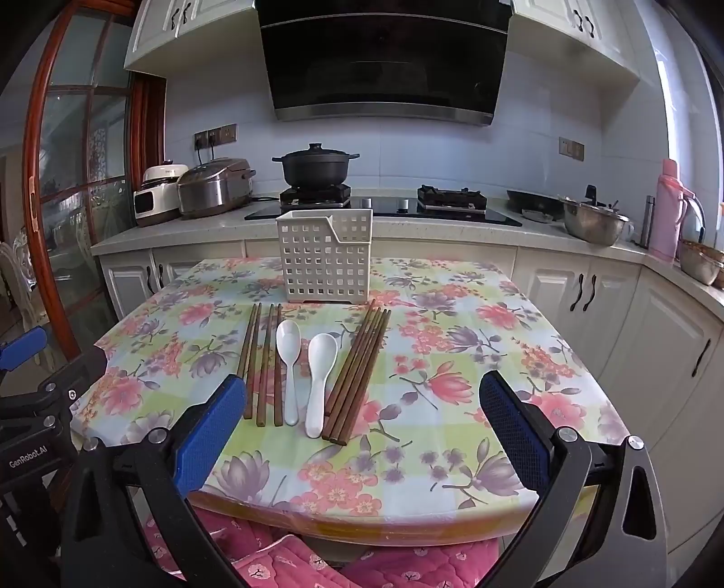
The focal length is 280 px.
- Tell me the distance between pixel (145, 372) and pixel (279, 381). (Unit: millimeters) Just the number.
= 205
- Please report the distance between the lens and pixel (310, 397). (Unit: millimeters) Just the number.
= 259
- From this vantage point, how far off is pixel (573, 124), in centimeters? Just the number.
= 89.3
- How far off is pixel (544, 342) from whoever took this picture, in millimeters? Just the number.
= 357
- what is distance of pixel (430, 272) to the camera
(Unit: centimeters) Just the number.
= 61.0
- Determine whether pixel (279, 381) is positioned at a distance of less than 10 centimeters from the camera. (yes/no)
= no
